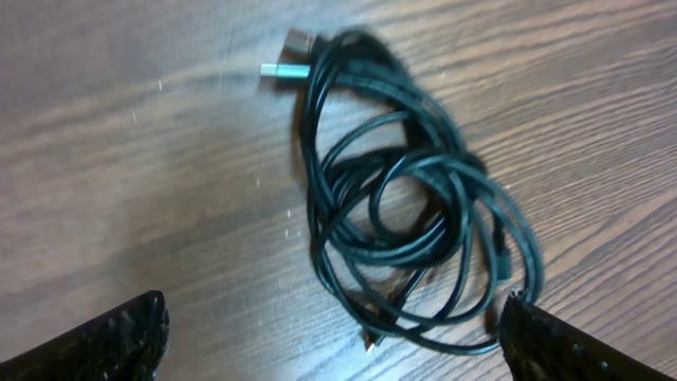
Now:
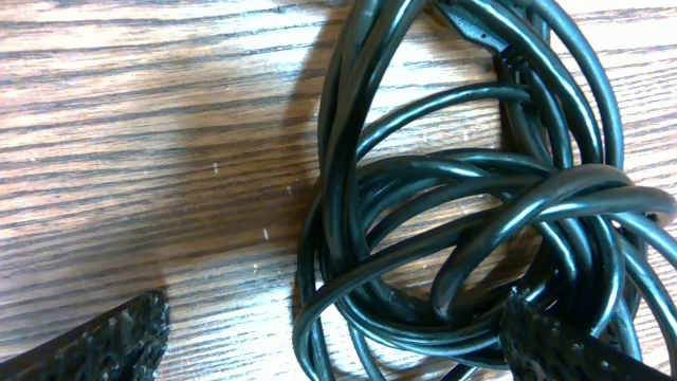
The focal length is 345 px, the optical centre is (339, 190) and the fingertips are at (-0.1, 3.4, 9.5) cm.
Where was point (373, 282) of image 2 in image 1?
[345, 223]
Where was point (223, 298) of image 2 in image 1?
[269, 253]
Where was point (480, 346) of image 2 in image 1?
[418, 254]
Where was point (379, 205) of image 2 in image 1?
[344, 186]
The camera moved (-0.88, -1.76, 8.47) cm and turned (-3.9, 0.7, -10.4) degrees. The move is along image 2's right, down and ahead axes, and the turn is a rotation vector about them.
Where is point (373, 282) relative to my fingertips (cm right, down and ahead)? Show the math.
Same point in image 1: (345, 223)
Lens distortion: small
Without the rotation = (345, 223) rotated by (3.9, -0.7, 10.4) degrees = (337, 200)
Disparity in y = 200 - 282 = -82 px
Pixels from centre = 200 - 190 = 10 px
Depth = (focal length * move down - pixels from centre * move ahead) / disparity = (345 * (-1.76) - 10 * 8.47) / (-82) = (-607.2 - 84.7) / (-82) = -691.9 / (-82) = 8.4 cm
Right of the camera = (x - centre x) * depth / focal length = (373 - 339) * 8.4 / 345 = 0.8 cm
Down from the camera = (y - centre y) * depth / focal length = (282 - 190) * 8.4 / 345 = 2.2 cm
From the fingertips = (right, down, depth) - fingertips = (0.8, 2.2, 8.4) - (-0.1, 3.4, 9.5) = (0.9, -1.2, -1.1) cm
Would closing now pinch that exact spot? maybe
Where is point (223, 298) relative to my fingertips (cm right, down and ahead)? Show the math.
Same point in image 1: (269, 253)
Lens distortion: small
Without the rotation = (269, 253) rotated by (3.9, -0.7, 10.4) degrees = (257, 215)
Disparity in y = 215 - 298 = -83 px
Pixels from centre = 215 - 190 = 25 px
Depth = (focal length * move down - pixels from centre * move ahead) / disparity = (345 * (-1.76) - 25 * 8.47) / (-83) = (-607.2 - 211.75) / (-83) = -818.95 / (-83) = 9.9 cm
Right of the camera = (x - centre x) * depth / focal length = (223 - 339) * 9.9 / 345 = -3.3 cm
Down from the camera = (y - centre y) * depth / focal length = (298 - 190) * 9.9 / 345 = 3.1 cm
From the fingertips = (right, down, depth) - fingertips = (-3.3, 3.1, 9.9) - (-0.1, 3.4, 9.5) = (-3.2, -0.3, 0.4) cm
Would closing now pinch that exact spot? maybe
